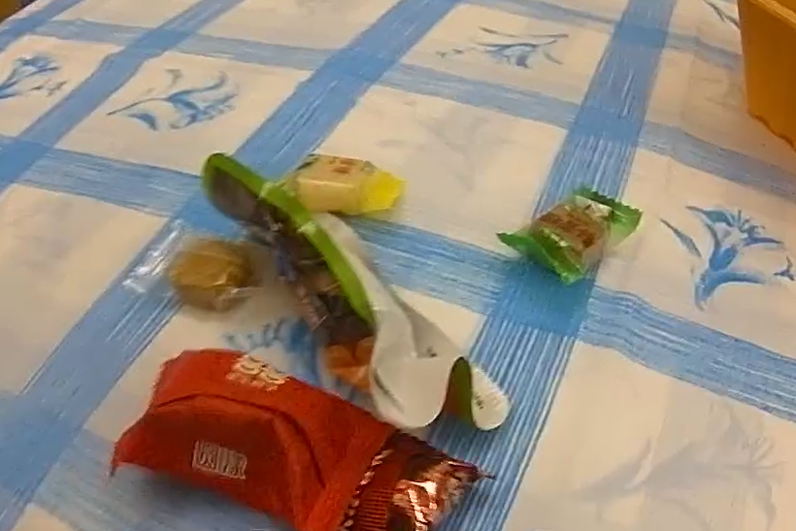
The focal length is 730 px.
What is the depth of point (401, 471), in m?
0.167
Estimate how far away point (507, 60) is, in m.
0.323
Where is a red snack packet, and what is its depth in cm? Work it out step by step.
Position in the image: (226, 423)
Endpoints: (149, 403), (364, 473)
Size in the image = √((364 - 149)² + (473 - 403)²) = 226 px
True size ≈ 5.5 cm
Depth = focal length × true size / size in the image = 730 × 5.5 / 226 = 17.8 cm
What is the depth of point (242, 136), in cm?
28.1
